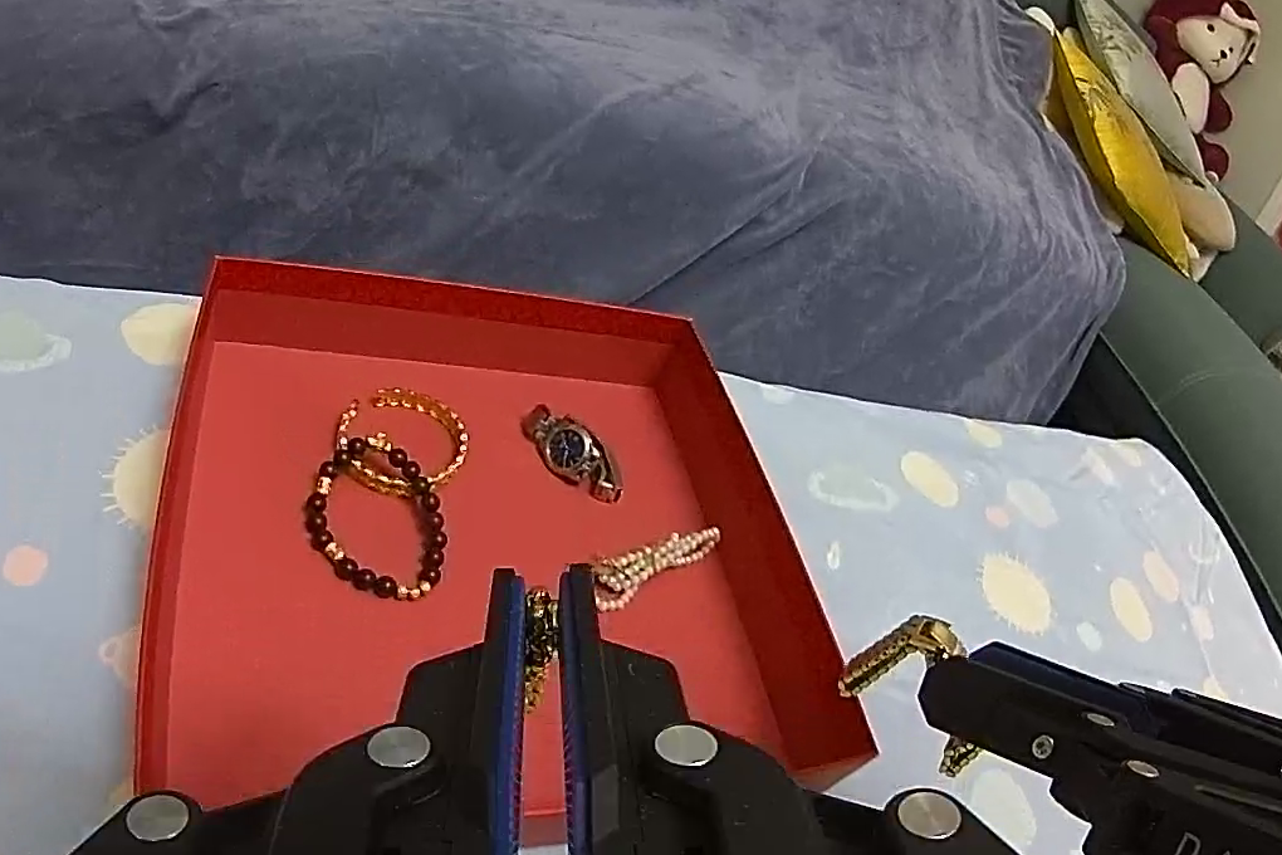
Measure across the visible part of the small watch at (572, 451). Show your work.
True size ≈ 5.7 cm
Opposite edges: (528, 415), (621, 492)
Size in pixels = √((621 − 528)² + (492 − 415)²) = 121 px
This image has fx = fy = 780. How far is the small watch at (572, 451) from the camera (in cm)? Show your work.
Depth = focal length × true size ÷ size in pixels = 780 × 5.7 ÷ 121 = 36.7 cm
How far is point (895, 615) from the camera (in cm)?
35.8
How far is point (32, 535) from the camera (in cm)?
24.8
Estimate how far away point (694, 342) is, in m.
0.391
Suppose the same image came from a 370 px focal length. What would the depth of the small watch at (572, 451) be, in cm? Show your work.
Depth = focal length × true size ÷ size in pixels = 370 × 5.7 ÷ 121 = 17.4 cm
